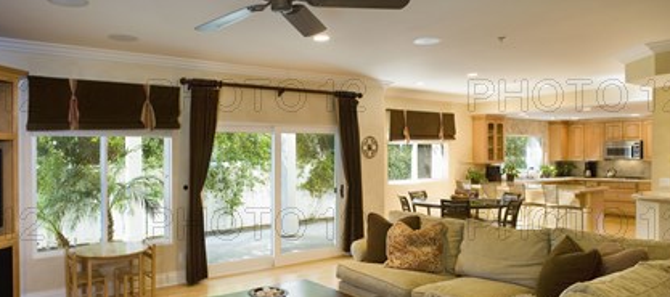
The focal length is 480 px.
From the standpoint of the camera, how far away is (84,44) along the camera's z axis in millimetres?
4438

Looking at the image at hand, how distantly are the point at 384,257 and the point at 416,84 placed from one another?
3.76 meters

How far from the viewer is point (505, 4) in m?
3.49

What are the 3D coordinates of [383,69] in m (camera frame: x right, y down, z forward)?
(0.59, -0.99, 6.09)

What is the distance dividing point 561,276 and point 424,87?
519 centimetres

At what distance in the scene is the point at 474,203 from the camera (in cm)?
612

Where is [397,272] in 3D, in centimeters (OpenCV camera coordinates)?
(50, 101, 390)

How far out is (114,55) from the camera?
188 inches

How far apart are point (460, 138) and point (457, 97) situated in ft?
2.86

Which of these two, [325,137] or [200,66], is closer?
[200,66]

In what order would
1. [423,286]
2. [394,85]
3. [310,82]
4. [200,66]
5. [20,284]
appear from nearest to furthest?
[423,286]
[20,284]
[200,66]
[310,82]
[394,85]

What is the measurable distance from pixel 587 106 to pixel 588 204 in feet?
5.31

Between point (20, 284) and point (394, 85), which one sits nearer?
point (20, 284)

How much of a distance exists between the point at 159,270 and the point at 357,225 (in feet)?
8.96

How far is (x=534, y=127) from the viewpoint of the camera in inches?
437

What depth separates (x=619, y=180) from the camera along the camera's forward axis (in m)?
10.4

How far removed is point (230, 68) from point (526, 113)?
6.16m

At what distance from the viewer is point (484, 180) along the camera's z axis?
30.5ft

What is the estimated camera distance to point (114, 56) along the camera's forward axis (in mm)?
4779

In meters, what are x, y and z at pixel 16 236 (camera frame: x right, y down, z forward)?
(-2.85, 0.79, 4.08)

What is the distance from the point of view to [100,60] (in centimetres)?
473

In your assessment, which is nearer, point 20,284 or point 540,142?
point 20,284

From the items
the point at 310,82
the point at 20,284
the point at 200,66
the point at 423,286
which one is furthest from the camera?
the point at 310,82
